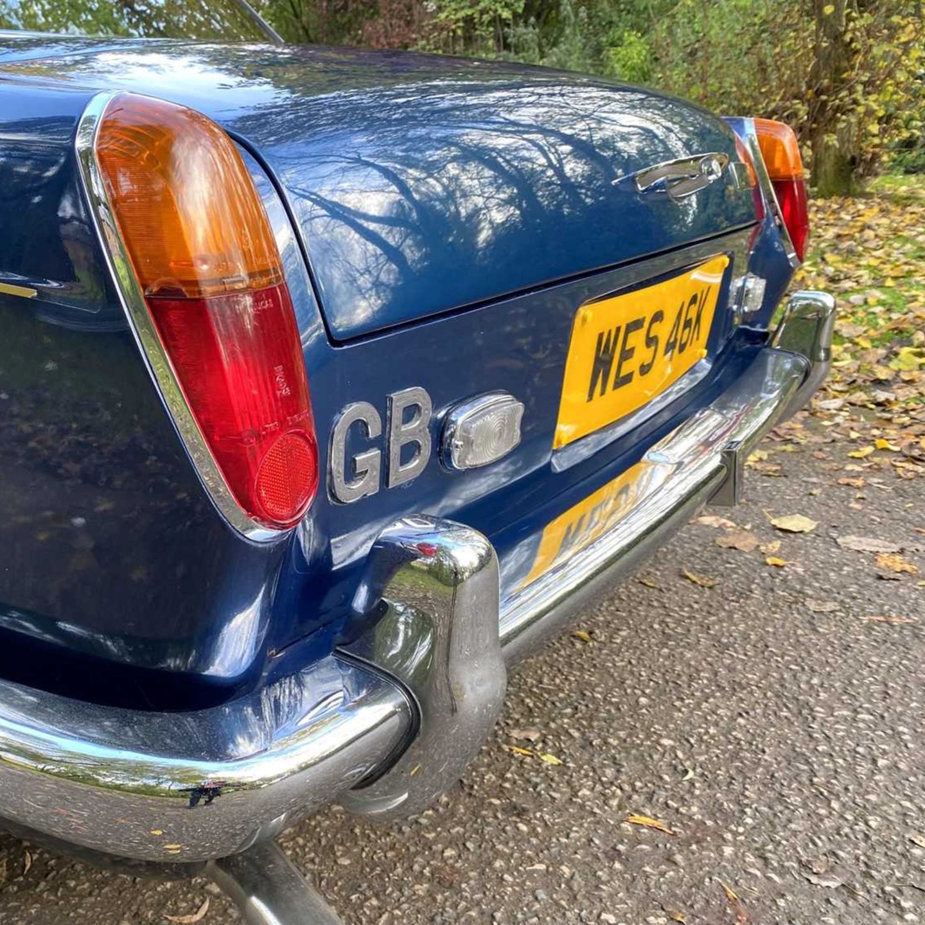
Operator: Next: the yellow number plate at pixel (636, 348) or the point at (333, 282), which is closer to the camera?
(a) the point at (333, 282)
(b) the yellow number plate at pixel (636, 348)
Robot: a
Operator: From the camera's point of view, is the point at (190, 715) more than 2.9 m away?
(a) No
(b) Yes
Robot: a
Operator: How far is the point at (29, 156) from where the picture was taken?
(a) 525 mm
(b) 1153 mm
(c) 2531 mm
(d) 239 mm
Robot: b
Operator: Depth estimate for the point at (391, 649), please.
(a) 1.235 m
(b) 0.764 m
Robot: a
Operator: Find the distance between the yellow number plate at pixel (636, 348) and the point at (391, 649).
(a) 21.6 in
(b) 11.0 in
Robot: a
